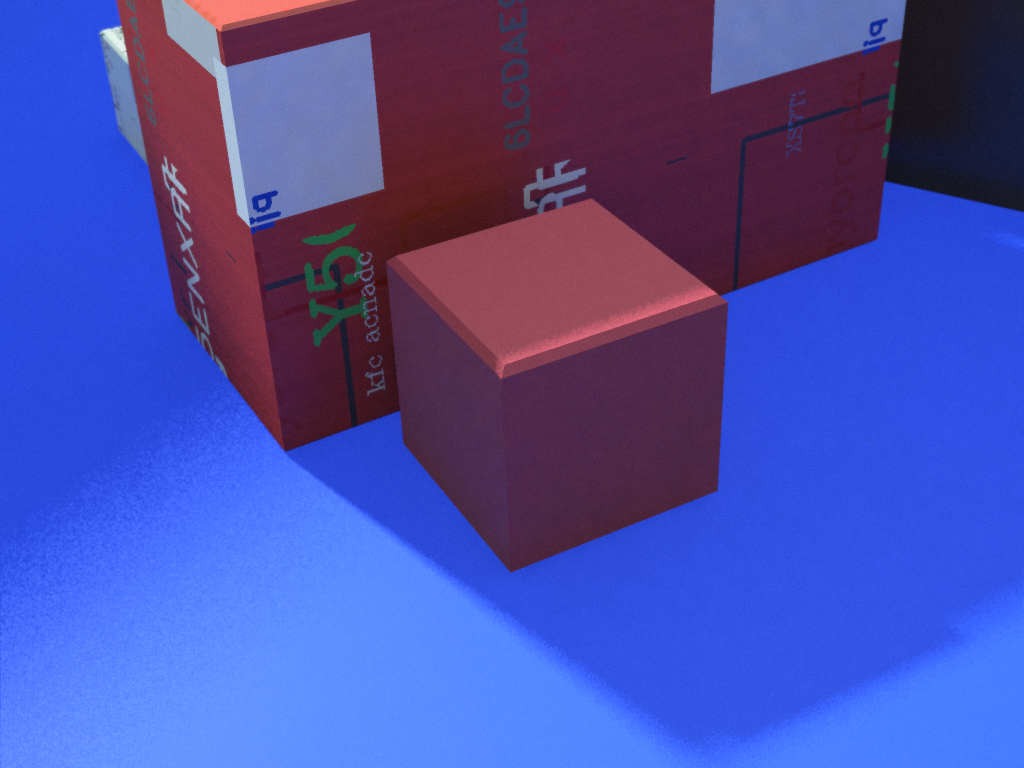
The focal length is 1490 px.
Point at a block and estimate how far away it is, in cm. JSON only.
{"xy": [558, 378], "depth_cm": 25.4}
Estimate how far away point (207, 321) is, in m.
0.328
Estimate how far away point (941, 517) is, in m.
0.283
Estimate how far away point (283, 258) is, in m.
0.283
